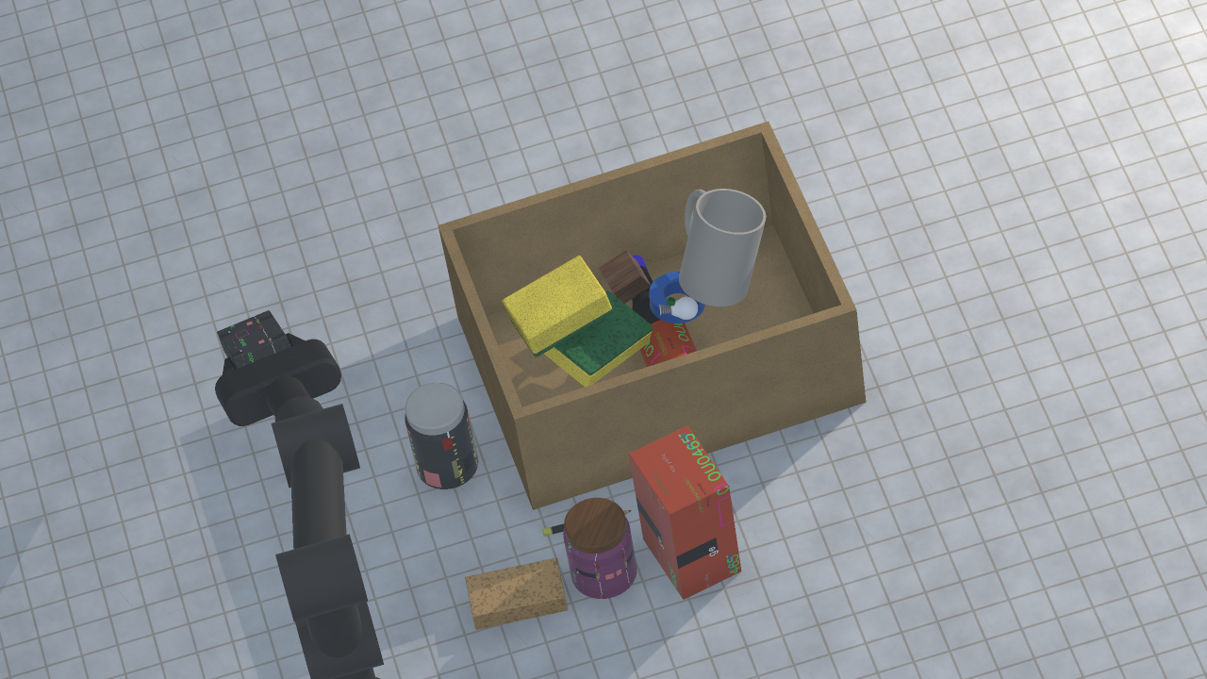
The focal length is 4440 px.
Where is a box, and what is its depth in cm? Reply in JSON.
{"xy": [516, 593], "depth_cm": 491.0}
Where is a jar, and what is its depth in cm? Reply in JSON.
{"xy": [440, 436], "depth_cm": 496.4}
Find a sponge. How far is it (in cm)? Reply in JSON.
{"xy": [603, 344], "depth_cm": 502.1}
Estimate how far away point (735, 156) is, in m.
5.115
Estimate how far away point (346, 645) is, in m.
4.670
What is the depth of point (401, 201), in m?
5.317
